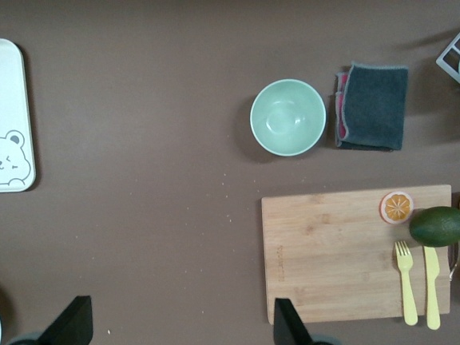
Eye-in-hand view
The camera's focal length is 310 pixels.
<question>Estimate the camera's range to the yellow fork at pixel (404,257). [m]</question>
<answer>0.540 m</answer>
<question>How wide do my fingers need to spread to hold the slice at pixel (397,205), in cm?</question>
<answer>5.8 cm</answer>
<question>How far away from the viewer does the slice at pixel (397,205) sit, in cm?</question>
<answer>53.5 cm</answer>
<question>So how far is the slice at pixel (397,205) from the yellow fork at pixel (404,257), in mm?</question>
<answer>93 mm</answer>
